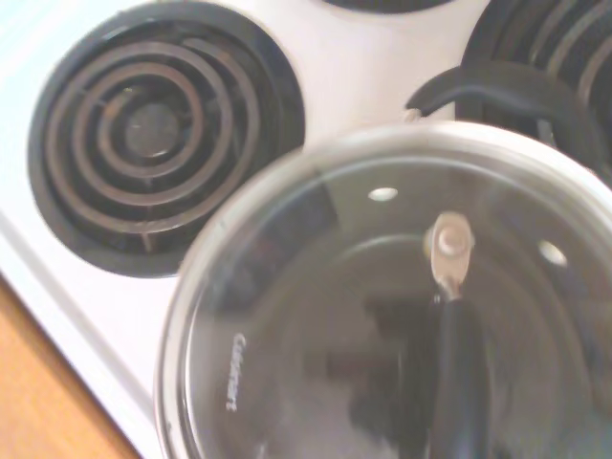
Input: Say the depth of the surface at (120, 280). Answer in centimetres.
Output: The surface at (120, 280) sits about 36.8 cm away.
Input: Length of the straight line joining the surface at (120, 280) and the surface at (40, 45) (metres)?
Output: Approximately 0.185 m.
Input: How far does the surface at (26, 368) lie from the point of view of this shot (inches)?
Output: Depth: 14.1 in.
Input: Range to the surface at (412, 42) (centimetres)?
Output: It's about 38.1 cm away.
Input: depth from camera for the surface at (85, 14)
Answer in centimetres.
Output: It's 41.3 cm away.
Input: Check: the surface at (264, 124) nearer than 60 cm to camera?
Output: yes
